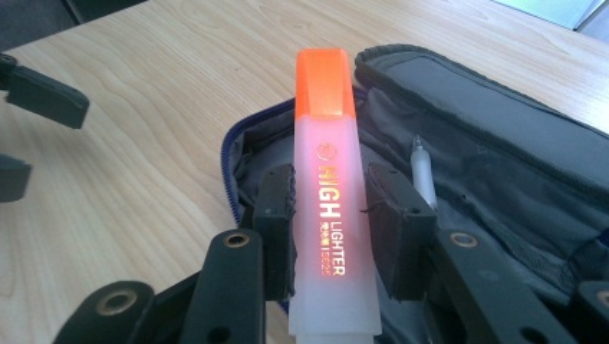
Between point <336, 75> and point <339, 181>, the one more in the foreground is point <339, 181>.
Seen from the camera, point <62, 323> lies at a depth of 0.160 meters.
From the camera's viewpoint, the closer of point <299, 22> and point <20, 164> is point <20, 164>.
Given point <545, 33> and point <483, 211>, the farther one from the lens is point <545, 33>.
